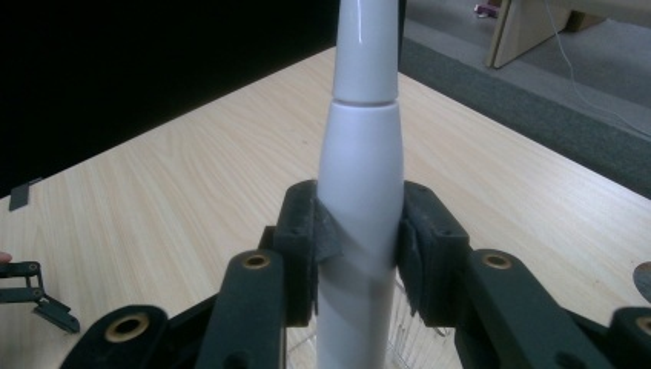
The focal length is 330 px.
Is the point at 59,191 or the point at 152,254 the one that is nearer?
the point at 152,254

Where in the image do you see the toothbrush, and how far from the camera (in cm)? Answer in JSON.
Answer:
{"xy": [358, 177], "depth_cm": 8.2}

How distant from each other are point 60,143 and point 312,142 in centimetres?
41.3

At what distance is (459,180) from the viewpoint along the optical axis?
368 mm

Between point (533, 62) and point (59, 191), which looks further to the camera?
point (533, 62)

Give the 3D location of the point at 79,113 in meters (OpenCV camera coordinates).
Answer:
(-0.385, -0.111, 0.518)

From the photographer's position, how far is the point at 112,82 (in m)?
0.52

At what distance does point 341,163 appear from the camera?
0.270 feet

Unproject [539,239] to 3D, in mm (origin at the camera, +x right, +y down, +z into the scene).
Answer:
(201, 51, 311)

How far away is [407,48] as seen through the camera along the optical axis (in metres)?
1.83

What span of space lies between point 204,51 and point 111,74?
0.492 feet

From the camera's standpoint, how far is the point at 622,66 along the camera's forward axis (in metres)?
1.43

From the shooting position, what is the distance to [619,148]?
119.5cm

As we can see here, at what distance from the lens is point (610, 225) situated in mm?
312

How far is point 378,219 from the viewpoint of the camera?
0.280 feet

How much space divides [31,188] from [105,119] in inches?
5.94

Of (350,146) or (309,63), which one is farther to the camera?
(309,63)

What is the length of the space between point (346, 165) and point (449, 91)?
1.80 metres
